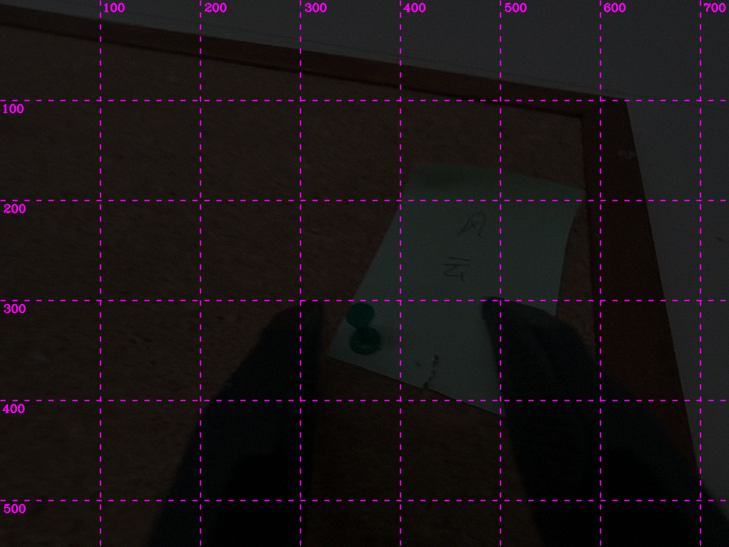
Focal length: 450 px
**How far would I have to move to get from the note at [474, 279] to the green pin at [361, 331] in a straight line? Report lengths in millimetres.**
Approx. 36 millimeters.

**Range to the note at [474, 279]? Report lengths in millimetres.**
Approx. 122 millimeters.

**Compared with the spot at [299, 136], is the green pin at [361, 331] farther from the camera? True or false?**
False.

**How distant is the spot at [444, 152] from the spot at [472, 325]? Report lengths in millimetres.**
Approx. 75 millimeters.

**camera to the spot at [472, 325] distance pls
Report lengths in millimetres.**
Approx. 113 millimeters.

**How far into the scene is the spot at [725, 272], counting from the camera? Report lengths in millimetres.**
Approx. 136 millimeters.

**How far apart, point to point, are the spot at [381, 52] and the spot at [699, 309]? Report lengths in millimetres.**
Approx. 176 millimeters.

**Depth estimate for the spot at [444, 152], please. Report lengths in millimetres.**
Approx. 161 millimeters.

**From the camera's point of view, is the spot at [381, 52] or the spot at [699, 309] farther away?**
The spot at [381, 52].

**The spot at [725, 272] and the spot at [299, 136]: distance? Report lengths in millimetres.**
Approx. 147 millimeters.

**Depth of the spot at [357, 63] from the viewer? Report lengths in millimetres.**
Approx. 199 millimeters.

